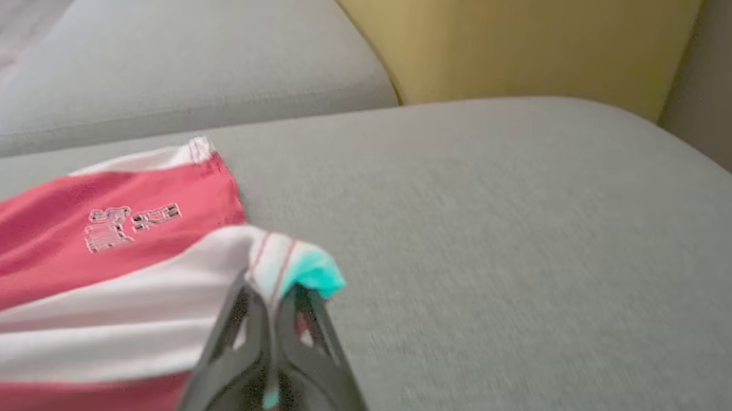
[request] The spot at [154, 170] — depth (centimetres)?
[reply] 37.4 centimetres
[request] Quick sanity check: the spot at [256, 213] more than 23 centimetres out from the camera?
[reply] Yes
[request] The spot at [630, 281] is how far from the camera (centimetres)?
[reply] 32.4 centimetres
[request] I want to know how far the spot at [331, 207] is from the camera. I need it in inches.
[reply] 14.4 inches
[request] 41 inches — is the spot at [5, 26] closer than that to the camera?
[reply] No
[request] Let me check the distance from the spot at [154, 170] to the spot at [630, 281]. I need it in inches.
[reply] 12.5 inches
